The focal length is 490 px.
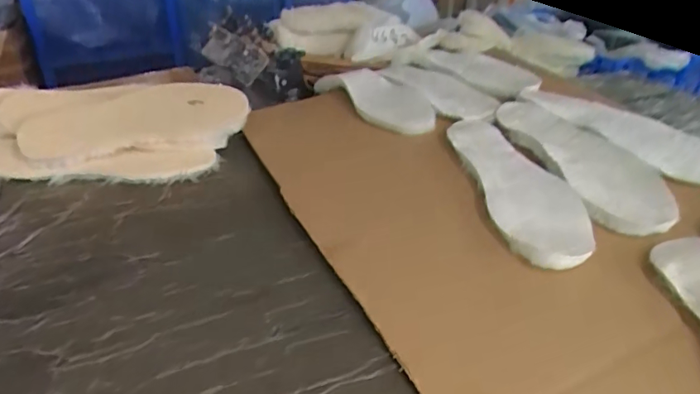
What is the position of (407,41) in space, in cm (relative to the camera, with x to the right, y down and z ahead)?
(12.7, -34.4, 108.9)

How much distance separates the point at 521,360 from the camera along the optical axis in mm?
388

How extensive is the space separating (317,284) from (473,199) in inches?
8.07

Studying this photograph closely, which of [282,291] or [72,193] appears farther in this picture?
[72,193]

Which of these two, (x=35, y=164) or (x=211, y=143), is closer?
(x=35, y=164)

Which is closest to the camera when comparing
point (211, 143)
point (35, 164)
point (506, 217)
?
point (506, 217)

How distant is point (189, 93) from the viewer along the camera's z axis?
0.675 meters

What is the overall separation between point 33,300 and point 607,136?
0.652 m

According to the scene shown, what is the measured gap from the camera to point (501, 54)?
924 mm

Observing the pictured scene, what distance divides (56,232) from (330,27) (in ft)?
2.225

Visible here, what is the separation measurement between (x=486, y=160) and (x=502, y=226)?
118mm

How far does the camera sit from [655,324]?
1.344 ft

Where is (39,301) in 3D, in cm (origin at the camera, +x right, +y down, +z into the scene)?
(-27.9, 9.4, 44.2)

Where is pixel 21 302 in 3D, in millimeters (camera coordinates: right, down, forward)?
(-294, 94, 440)

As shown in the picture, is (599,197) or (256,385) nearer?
(256,385)

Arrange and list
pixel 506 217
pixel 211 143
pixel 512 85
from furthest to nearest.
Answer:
pixel 512 85, pixel 211 143, pixel 506 217

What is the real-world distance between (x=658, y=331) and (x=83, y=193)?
0.609 metres

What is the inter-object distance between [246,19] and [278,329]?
0.617 metres

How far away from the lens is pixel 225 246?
1.744 ft

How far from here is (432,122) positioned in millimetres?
698

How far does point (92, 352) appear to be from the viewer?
15.89 inches

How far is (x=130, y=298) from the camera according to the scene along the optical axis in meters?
0.460

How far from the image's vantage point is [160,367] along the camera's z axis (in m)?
0.397
